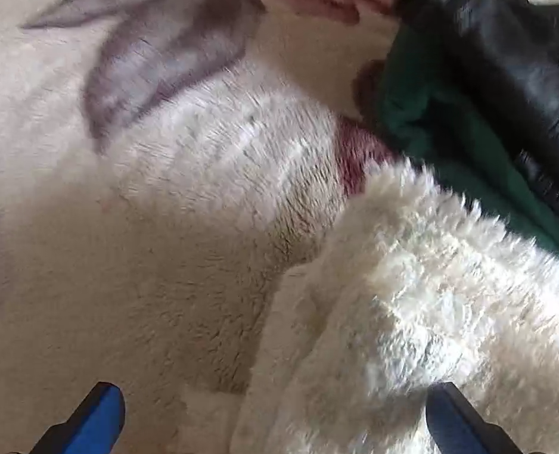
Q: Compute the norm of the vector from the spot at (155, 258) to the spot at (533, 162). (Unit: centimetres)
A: Around 28.2 cm.
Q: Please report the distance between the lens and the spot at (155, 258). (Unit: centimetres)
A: Around 19.1 cm.
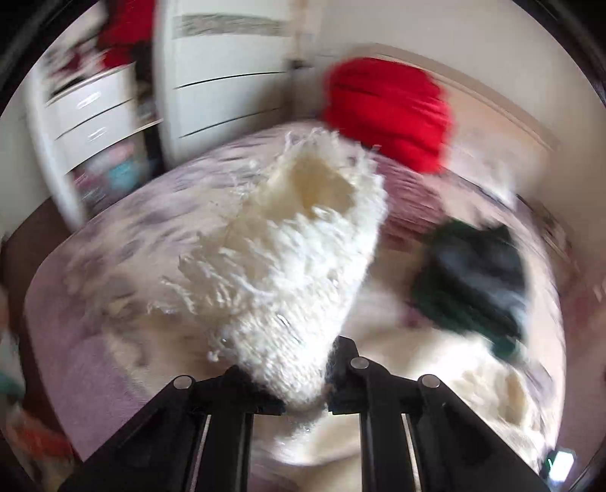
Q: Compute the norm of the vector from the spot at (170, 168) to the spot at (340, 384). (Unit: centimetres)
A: Around 128.1 cm.
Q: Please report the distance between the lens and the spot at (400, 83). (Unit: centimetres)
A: Around 67.6 cm.
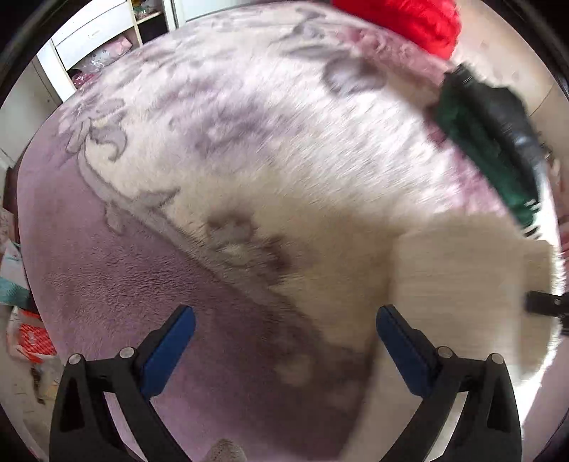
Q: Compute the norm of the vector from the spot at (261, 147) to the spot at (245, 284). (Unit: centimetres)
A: Around 14.5 cm.
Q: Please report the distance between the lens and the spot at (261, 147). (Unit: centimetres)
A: Around 22.3 cm.
